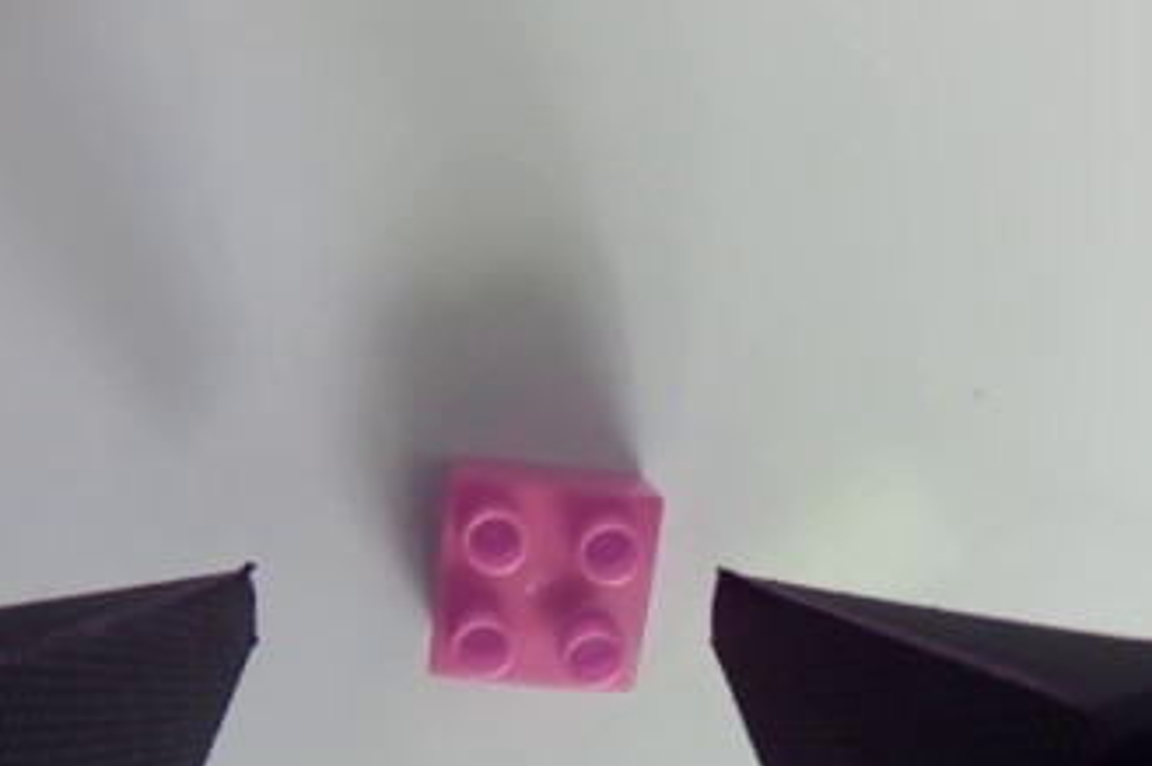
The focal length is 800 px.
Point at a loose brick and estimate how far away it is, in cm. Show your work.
Position in the image: (544, 575)
Endpoints: (434, 565), (650, 585)
Apparent size = √((650 − 434)² + (585 − 565)²) = 217 px
Physical size ≈ 3.1 cm
Distance from the camera = focal length × physical size / apparent size = 800 × 3.1 / 217 = 11.4 cm
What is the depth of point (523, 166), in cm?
12.7
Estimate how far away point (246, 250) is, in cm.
12.9
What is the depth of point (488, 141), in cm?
12.7
